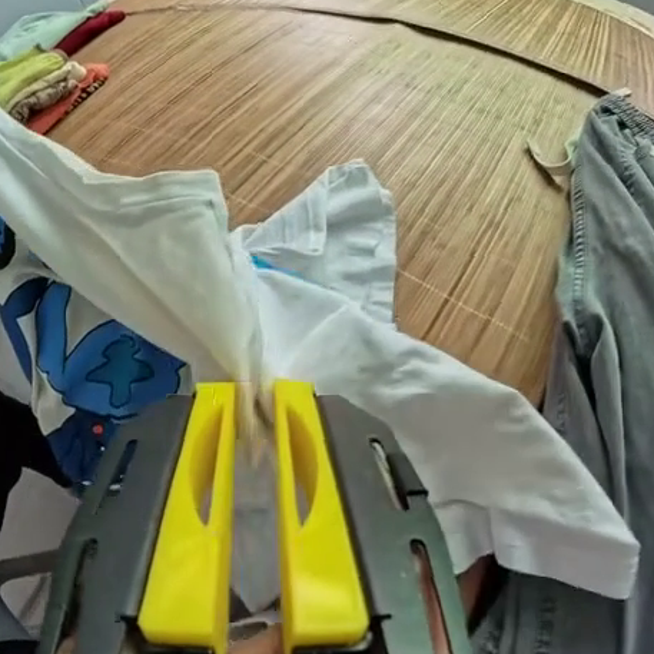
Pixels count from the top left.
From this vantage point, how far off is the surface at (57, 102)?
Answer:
The surface at (57, 102) sits about 55.3 cm away.
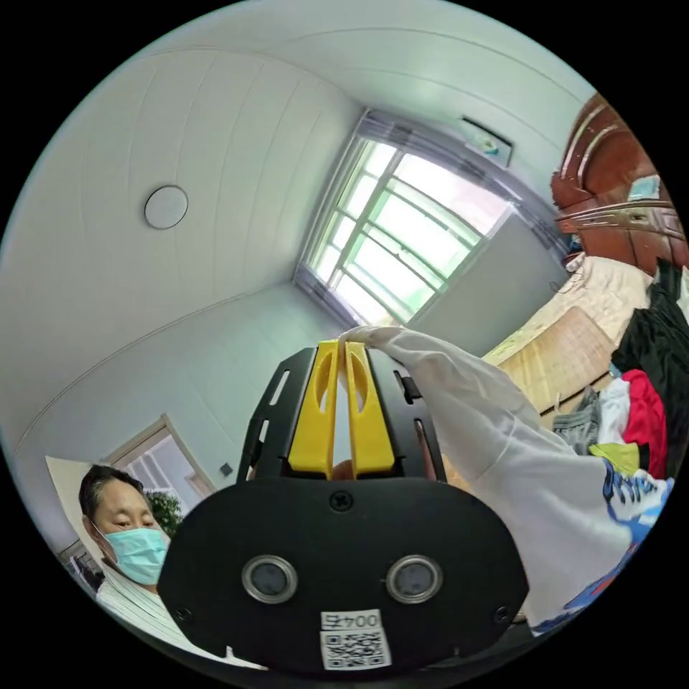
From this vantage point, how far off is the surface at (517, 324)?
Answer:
The surface at (517, 324) sits about 164.4 cm away.
